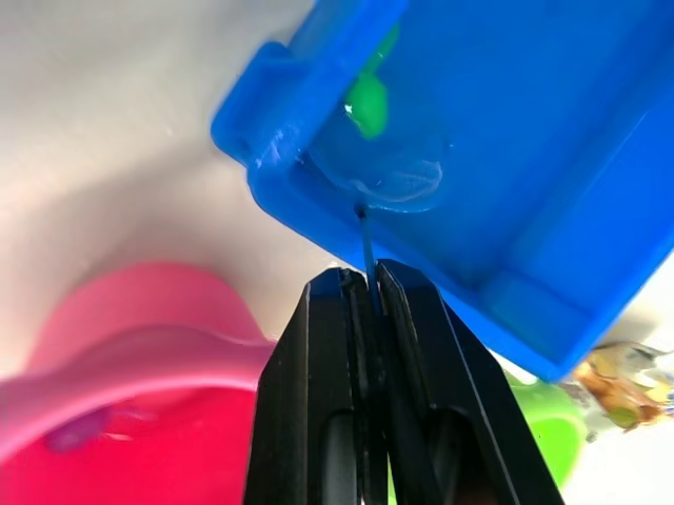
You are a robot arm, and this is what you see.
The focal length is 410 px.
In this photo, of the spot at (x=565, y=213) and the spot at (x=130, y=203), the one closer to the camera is the spot at (x=130, y=203).
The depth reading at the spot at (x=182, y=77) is 16.4 cm.
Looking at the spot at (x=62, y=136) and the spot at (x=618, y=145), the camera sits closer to the spot at (x=62, y=136).
